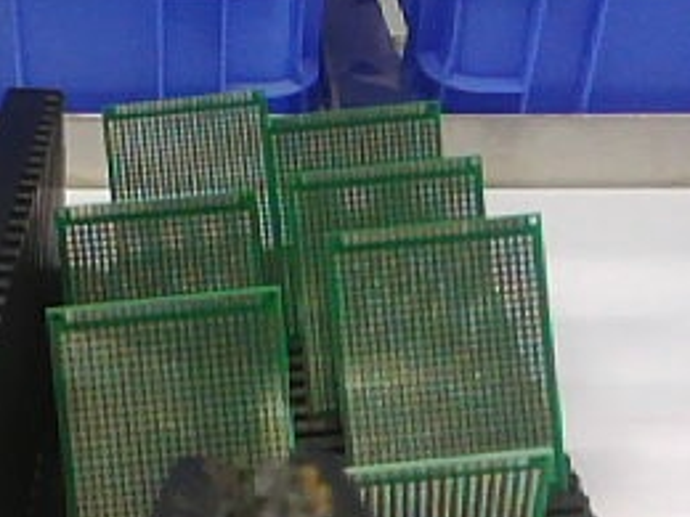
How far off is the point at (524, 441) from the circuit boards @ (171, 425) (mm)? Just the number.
101
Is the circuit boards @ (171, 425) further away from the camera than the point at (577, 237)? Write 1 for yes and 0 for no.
0
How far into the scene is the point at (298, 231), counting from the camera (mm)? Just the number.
391
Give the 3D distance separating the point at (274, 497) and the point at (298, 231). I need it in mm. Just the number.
287
